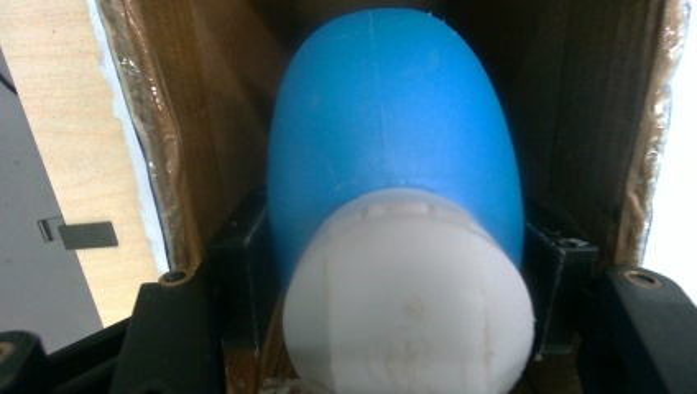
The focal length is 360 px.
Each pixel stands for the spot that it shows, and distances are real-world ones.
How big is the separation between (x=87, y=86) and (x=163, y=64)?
23.3 cm

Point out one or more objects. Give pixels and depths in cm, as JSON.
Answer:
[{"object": "white cap", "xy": [406, 296], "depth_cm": 5.5}, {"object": "blue bottle", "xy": [395, 140], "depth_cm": 7.2}]

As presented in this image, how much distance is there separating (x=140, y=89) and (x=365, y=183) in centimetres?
4.7

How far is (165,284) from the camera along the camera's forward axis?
0.221ft

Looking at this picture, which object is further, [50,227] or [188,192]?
[50,227]

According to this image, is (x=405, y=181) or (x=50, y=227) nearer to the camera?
(x=405, y=181)

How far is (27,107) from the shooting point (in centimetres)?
25.7

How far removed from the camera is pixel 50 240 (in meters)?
0.93

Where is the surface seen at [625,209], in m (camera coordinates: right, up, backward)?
(0.056, -0.002, -0.071)

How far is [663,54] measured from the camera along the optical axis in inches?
2.41

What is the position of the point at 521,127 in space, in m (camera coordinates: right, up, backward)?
(0.060, 0.024, -0.123)

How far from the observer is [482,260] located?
0.06 m

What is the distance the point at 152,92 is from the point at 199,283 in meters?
0.04

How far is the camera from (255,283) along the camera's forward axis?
0.08 meters

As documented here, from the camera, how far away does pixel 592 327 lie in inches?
2.77

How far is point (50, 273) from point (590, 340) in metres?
1.25

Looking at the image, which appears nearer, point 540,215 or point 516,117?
point 540,215

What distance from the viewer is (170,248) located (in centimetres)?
6.9
